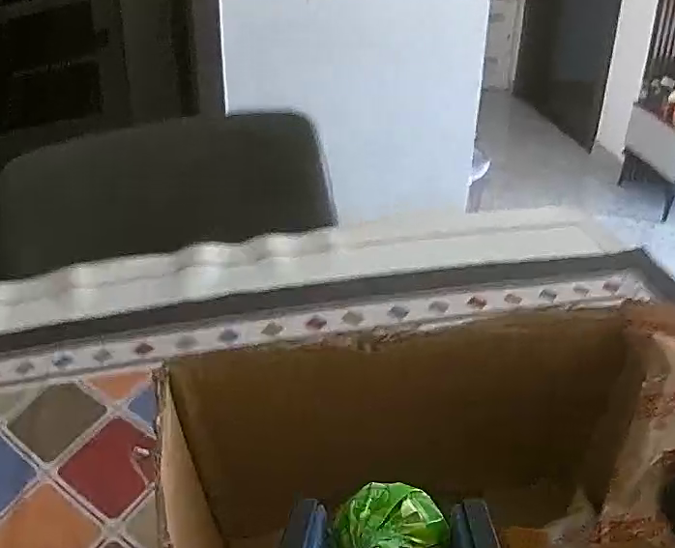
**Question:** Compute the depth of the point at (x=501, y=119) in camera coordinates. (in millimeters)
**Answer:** 3078

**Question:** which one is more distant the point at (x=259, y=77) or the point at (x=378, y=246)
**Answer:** point at (x=259, y=77)

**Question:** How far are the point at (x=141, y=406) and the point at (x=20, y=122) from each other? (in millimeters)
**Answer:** 3114

